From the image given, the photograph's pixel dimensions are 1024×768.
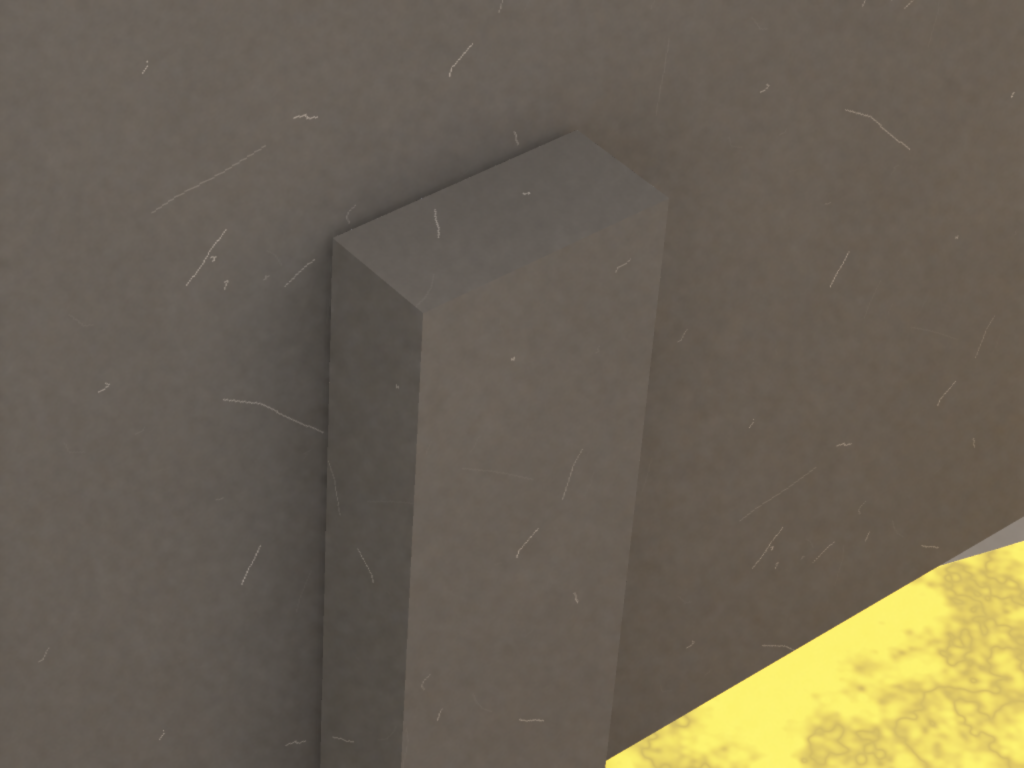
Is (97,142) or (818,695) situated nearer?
(97,142)

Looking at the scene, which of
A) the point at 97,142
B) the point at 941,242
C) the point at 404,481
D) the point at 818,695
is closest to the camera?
the point at 97,142

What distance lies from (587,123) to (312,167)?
6.5cm

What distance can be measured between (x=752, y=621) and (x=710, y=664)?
0.014 meters

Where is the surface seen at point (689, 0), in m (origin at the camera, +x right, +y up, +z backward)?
(0.032, 0.070, -0.557)

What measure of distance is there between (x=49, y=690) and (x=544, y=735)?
0.368 feet

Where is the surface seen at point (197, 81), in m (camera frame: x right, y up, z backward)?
(-0.050, 0.048, -0.486)

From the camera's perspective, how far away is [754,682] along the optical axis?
841 mm

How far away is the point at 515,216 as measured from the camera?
53.3 centimetres

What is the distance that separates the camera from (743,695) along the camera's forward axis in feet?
2.748

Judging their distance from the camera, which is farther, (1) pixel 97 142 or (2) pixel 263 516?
(2) pixel 263 516

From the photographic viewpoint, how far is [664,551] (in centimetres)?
65.6

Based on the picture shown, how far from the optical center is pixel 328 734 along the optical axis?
1.978 ft

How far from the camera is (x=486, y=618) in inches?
22.63

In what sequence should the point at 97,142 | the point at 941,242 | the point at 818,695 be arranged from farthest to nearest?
1. the point at 818,695
2. the point at 941,242
3. the point at 97,142

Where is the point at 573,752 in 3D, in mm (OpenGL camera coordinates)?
(12, -75, -623)

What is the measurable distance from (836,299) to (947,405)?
0.068 metres

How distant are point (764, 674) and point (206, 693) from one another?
0.297m

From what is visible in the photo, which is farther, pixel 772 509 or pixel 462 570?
pixel 772 509

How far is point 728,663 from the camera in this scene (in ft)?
2.301

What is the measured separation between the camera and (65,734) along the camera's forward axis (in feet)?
1.819

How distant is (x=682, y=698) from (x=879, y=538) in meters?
0.062

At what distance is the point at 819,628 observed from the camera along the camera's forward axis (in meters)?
0.721
